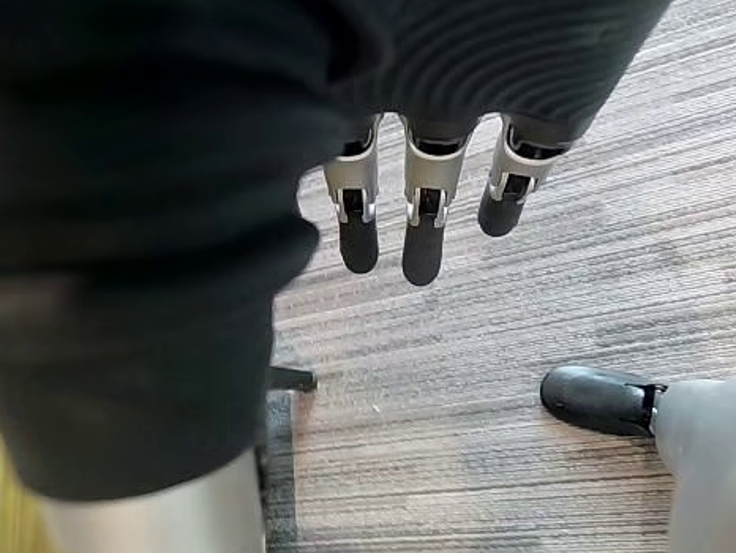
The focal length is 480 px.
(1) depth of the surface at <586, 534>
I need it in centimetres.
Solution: About 48.6cm.
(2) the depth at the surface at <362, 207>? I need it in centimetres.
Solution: About 14.6cm.
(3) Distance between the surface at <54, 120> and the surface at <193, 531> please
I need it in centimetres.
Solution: About 4.7cm.
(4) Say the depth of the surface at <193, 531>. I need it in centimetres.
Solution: About 5.8cm.
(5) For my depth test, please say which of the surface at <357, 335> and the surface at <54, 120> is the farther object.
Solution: The surface at <357, 335>.
